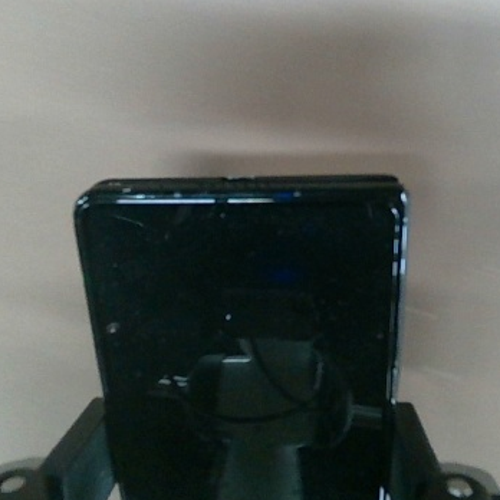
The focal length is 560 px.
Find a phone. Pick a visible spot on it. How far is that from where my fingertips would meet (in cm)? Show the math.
Where the fingertips would meet: at (257, 423), depth ≈ 16.4 cm
Phone: at (243, 296), depth ≈ 12.0 cm
Forward = object depth - fingertip depth = 12.0 - 16.4 = -4.4 cm
Right of the fingertips ≈ 0.0 cm
Down from the fingertips ≈ -4.3 cm
Distance = √(forward² + right² + down²) = √((-4.4)² + 0.0² + (-4.3)²) = 6.2 cm
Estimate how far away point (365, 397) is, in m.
0.127
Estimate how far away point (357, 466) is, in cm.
13.3
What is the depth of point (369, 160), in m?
0.170
